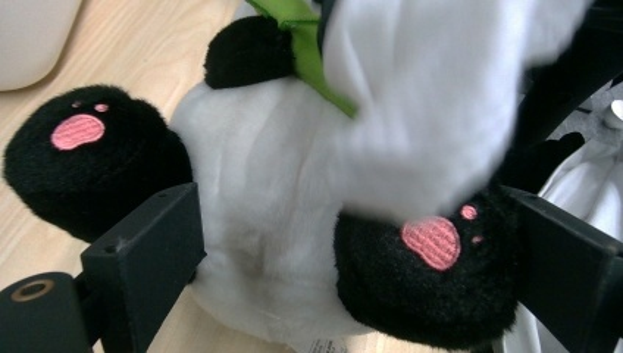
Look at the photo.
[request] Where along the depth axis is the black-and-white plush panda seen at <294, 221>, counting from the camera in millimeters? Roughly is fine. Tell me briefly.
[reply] Somewhere near 95 mm.
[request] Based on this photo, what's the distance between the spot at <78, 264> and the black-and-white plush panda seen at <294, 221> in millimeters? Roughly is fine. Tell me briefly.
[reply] It comes to 154 mm.
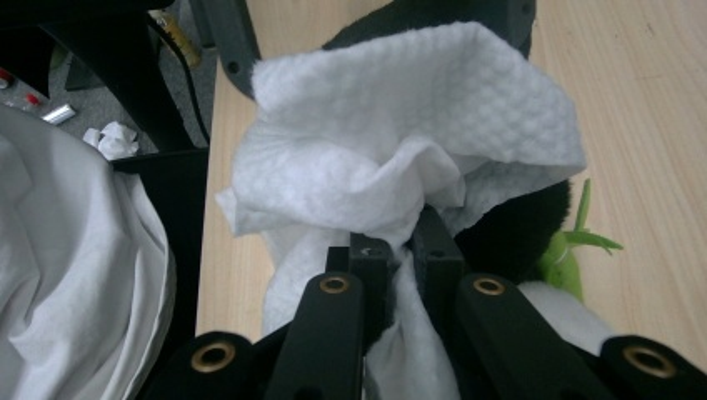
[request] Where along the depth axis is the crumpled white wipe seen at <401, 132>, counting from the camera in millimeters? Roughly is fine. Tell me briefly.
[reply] Somewhere near 84 mm.
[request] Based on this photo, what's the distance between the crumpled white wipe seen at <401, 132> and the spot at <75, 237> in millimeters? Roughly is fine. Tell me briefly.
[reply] It comes to 320 mm.
